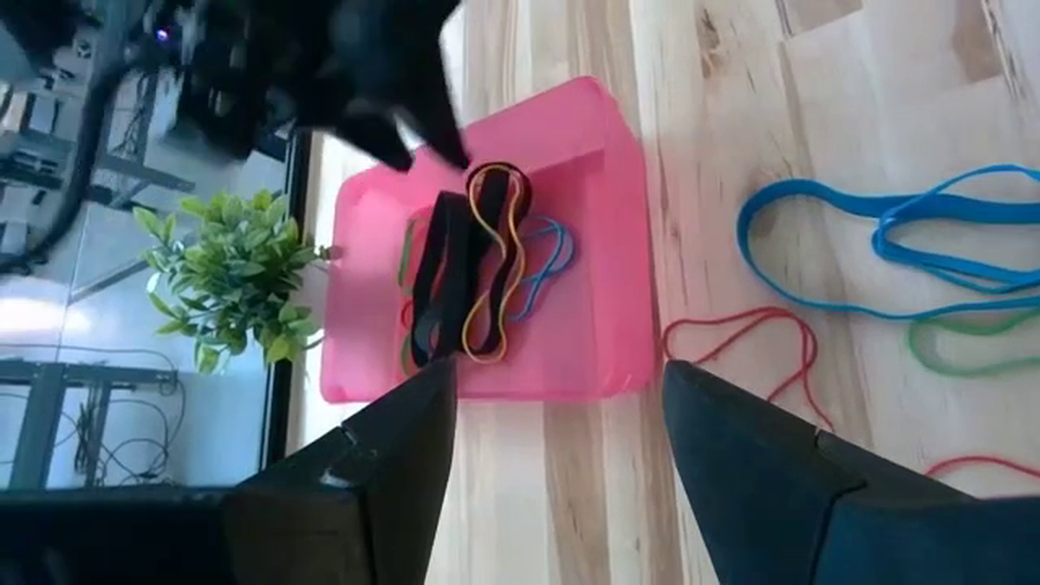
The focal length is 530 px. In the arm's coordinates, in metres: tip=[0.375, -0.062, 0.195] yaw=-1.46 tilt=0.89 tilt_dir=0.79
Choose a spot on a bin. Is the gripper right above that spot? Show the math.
Bin: pixel (480, 278)
Going straight down, the gripper lands at: (793, 428)
Error right in the picture ≈ -0.201 m
Error up in the picture ≈ 0.118 m
Picture right, in the arm's axes = (cos(yaw), sin(yaw)) = (cos(-1.46), sin(-1.46)) = (0.111, -0.994)
Picture up, in the arm's axes = (-sin(yaw), cos(yaw)) = (0.994, 0.111)
Move = error right · picture right + error up · picture up = -0.201 · (0.111, -0.994) + 0.118 · (0.994, 0.111) = (0.095, 0.213) m
Goal = tip + move = (0.375, -0.062) + (0.095, 0.213) = (0.470, 0.151) m
Distance to move = √(0.095² + 0.213²) = 0.233 m
Lined up (within 0.02 m)? 0.233 ≥ 0.02, so no
